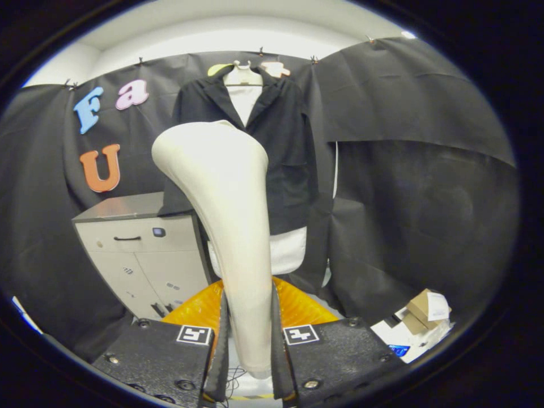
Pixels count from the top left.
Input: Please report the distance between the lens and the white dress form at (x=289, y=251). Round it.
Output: 63cm.
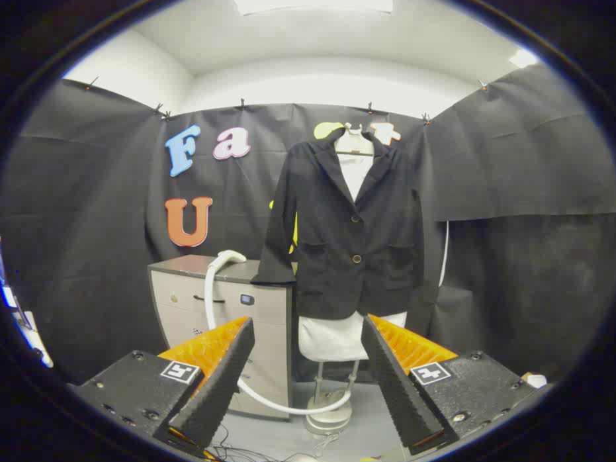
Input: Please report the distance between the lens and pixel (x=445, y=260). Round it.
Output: 104cm.
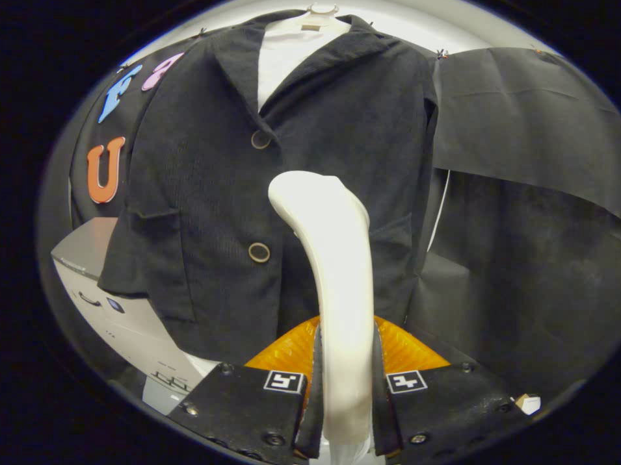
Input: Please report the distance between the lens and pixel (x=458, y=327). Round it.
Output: 61cm.
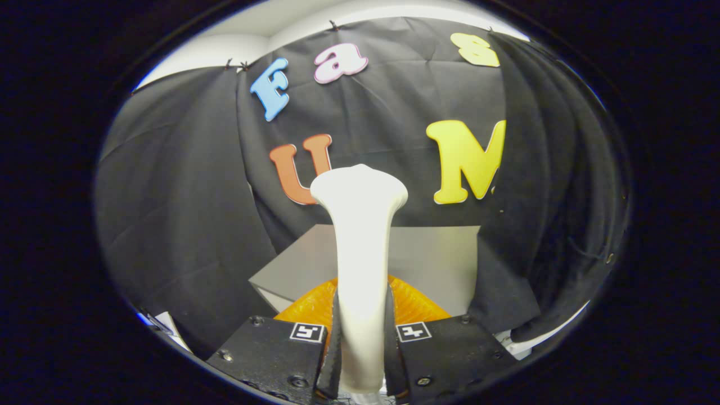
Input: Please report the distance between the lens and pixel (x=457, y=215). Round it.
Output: 58cm.
